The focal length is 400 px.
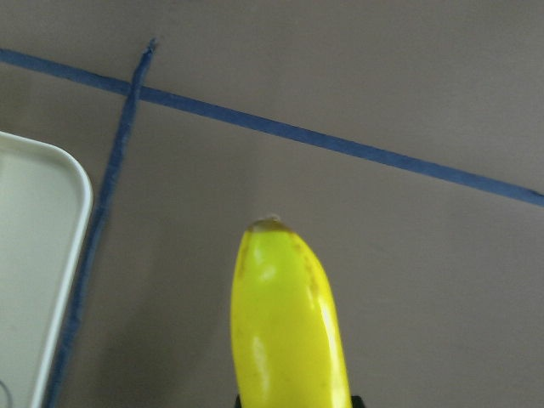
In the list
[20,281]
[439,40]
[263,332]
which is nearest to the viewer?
[263,332]

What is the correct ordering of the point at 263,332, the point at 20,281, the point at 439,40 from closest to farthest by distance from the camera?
the point at 263,332 → the point at 20,281 → the point at 439,40

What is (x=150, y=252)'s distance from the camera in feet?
0.894

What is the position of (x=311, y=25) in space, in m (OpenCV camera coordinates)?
(0.028, -0.132, 0.288)

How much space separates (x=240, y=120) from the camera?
28.2 centimetres

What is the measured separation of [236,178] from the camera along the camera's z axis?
0.278m

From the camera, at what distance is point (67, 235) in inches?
10.54

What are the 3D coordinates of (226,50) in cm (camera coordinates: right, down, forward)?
(-3.3, -11.2, 28.5)

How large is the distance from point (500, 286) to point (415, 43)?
0.184m

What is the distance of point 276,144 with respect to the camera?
0.281 m

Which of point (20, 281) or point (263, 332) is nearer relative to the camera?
point (263, 332)

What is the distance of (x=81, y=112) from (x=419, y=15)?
0.837 feet

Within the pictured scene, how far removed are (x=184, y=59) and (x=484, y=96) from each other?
219mm

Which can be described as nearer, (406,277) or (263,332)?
(263,332)

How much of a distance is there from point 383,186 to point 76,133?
0.220 meters

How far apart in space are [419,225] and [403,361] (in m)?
0.094

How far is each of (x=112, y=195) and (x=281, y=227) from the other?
0.163 m

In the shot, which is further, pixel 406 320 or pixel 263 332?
pixel 406 320

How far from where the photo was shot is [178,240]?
0.274 meters

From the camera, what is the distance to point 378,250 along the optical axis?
27.6 cm

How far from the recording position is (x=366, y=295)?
0.896 ft

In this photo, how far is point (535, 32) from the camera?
29.2 centimetres

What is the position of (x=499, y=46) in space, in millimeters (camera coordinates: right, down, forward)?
(167, -118, 291)
